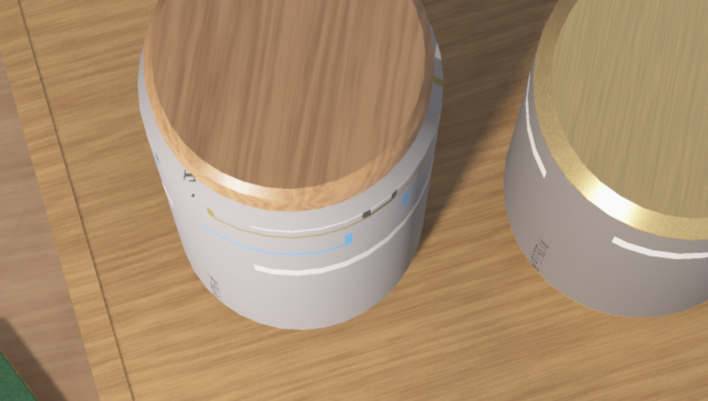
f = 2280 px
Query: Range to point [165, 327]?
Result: About 24.7 inches
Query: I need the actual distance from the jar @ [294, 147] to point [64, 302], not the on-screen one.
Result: About 31.8 inches
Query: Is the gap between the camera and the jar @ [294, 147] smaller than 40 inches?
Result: Yes
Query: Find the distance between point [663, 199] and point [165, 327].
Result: About 6.5 inches
